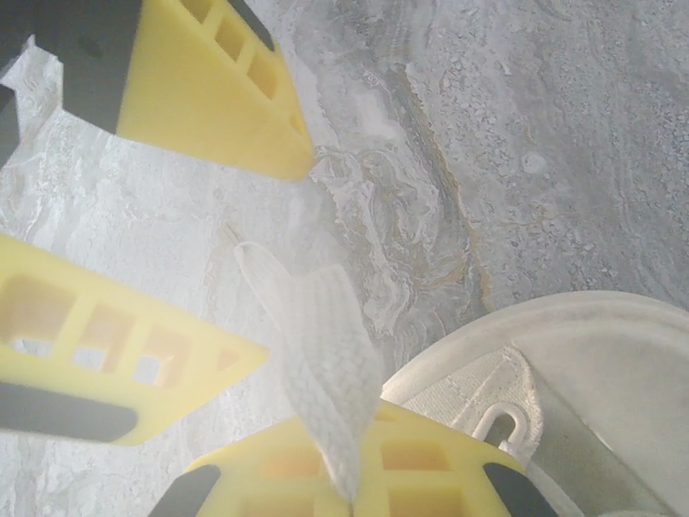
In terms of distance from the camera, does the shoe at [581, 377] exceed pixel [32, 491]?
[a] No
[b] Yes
[a] No
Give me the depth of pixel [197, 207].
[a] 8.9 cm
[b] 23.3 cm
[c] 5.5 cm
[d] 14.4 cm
[b] 23.3 cm
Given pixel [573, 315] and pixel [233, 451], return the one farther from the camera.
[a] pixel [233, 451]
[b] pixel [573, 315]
[b] pixel [573, 315]
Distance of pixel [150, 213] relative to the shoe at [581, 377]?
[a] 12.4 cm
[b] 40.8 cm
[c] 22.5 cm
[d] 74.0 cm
[c] 22.5 cm
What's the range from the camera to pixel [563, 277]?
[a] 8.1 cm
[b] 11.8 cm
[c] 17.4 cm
[c] 17.4 cm
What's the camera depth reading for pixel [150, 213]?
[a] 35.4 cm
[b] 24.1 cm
[b] 24.1 cm
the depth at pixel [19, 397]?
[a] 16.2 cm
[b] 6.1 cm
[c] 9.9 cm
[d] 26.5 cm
[b] 6.1 cm
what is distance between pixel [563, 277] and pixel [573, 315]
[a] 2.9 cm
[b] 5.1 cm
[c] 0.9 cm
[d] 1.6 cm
[b] 5.1 cm
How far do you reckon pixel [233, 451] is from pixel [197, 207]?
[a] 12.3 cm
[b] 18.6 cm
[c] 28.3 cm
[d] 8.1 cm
[b] 18.6 cm
